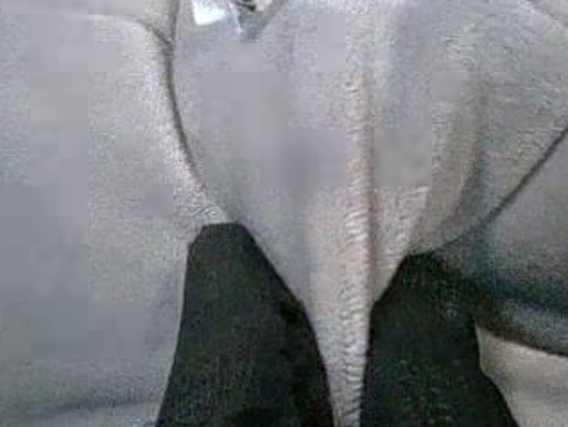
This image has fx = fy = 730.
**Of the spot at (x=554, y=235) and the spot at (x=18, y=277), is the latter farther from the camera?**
Yes.

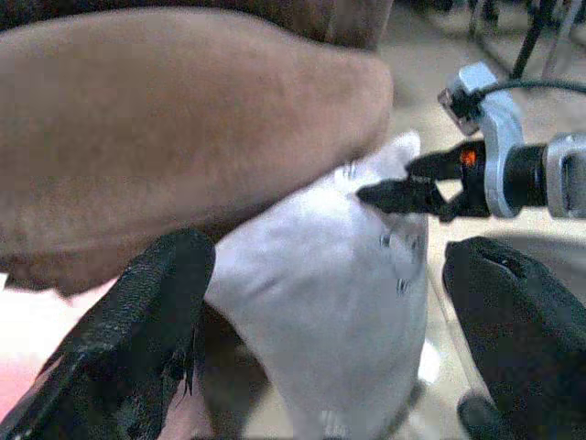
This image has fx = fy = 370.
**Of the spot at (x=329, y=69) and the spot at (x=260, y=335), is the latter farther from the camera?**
No.

